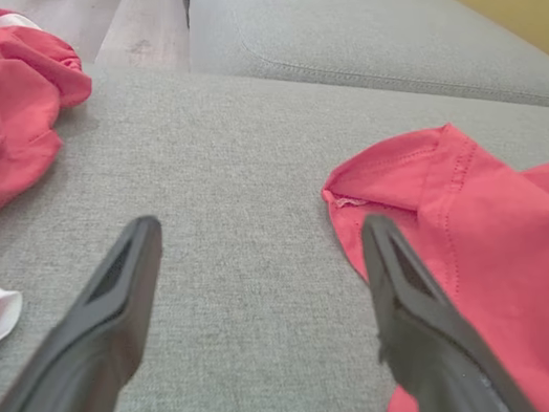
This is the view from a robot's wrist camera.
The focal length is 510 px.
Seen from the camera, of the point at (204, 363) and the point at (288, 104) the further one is the point at (288, 104).
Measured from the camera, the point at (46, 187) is 24.3 centimetres away.
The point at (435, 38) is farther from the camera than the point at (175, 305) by 53.2 centimetres.
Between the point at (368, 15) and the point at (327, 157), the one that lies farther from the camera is the point at (368, 15).
